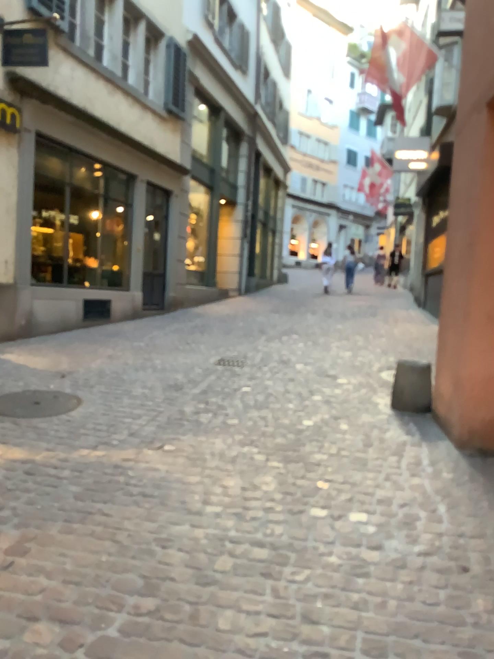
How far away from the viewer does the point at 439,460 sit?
330cm

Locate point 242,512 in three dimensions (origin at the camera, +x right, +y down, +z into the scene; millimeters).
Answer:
(-20, 926, 2625)

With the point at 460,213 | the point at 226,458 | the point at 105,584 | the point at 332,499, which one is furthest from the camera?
the point at 460,213

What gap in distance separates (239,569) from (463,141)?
321 cm

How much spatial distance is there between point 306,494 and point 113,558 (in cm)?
106

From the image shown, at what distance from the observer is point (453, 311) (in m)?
3.93

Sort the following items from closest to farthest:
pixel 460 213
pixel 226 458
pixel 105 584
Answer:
pixel 105 584
pixel 226 458
pixel 460 213

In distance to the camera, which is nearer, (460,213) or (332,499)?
(332,499)

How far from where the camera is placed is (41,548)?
7.50ft

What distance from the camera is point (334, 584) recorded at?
6.76ft

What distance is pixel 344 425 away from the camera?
393 cm

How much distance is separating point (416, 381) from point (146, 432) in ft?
7.12

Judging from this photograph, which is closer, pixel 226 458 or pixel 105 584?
pixel 105 584

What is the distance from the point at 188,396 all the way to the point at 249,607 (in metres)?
2.77

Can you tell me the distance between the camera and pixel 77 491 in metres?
2.82

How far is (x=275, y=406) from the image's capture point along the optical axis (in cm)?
436

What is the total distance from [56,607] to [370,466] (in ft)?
6.28

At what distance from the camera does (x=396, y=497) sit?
2.80m

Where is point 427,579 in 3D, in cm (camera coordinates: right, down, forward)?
(71, 100, 211)

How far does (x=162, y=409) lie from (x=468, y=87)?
10.7 feet

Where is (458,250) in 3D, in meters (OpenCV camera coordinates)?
(1.53, -0.52, 3.88)

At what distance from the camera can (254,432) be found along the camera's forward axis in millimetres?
3770
